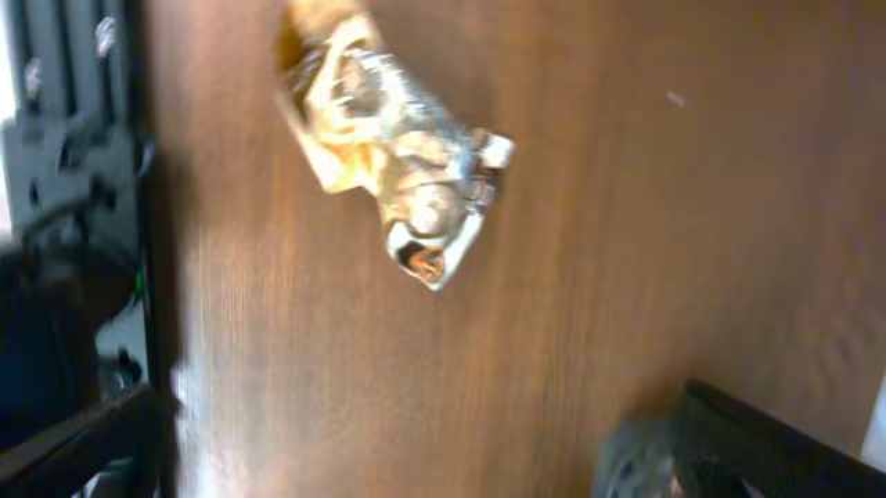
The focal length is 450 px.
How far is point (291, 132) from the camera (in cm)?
32.1
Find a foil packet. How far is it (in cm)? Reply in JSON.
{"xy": [385, 143], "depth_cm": 28.6}
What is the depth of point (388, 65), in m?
0.284
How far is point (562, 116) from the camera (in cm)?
35.8
